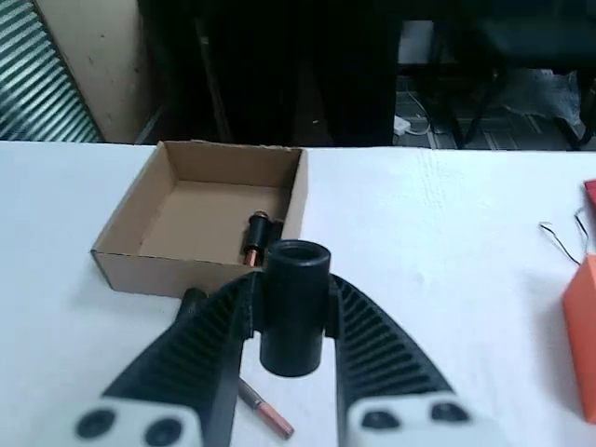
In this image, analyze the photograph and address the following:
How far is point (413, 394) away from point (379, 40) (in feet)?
2.693

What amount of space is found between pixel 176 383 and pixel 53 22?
1113mm

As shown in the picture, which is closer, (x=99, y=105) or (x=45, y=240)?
(x=45, y=240)

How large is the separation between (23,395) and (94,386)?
0.049 m

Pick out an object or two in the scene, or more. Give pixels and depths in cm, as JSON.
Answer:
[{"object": "black sleeve", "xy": [293, 325], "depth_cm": 13.3}]

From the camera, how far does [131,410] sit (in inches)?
3.04

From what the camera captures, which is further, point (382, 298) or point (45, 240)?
point (45, 240)

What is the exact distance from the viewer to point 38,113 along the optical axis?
3.011 ft

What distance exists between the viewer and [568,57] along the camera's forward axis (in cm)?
129.0

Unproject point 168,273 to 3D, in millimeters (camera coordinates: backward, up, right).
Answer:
(-327, -39, -108)

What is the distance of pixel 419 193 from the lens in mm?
428

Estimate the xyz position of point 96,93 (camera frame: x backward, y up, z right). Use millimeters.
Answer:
(-1086, 335, -542)

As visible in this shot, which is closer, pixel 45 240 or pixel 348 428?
pixel 348 428

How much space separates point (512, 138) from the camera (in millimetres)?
1547

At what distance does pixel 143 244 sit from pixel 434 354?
269 millimetres

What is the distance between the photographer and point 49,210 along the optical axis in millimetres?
429

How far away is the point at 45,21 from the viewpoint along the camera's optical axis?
0.914 m

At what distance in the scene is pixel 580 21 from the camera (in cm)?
140.5
